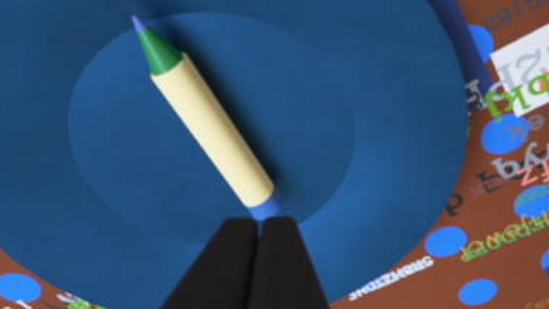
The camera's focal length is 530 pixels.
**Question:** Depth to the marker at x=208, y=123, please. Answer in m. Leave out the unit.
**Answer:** 0.226

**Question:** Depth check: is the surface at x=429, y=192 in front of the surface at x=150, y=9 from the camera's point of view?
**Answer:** No

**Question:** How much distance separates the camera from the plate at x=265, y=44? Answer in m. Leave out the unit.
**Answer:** 0.225

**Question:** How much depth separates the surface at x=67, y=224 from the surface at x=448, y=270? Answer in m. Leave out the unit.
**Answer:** 0.046

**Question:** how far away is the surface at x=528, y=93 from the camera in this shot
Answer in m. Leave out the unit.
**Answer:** 0.246

